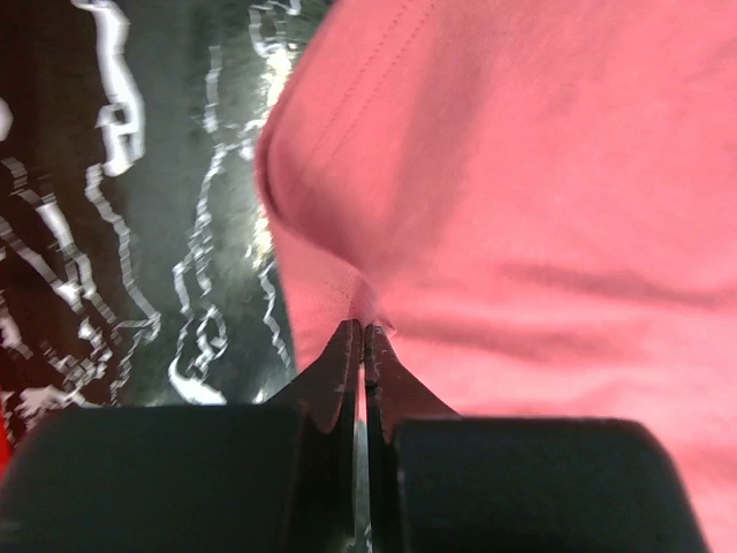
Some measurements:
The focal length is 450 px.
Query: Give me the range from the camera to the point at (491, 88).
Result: 0.130 m
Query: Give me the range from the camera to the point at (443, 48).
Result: 0.126 m
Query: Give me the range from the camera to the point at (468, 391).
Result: 0.184 m
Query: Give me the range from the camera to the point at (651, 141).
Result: 0.130 m
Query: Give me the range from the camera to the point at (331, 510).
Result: 0.059 m
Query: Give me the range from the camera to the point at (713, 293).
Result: 0.146 m
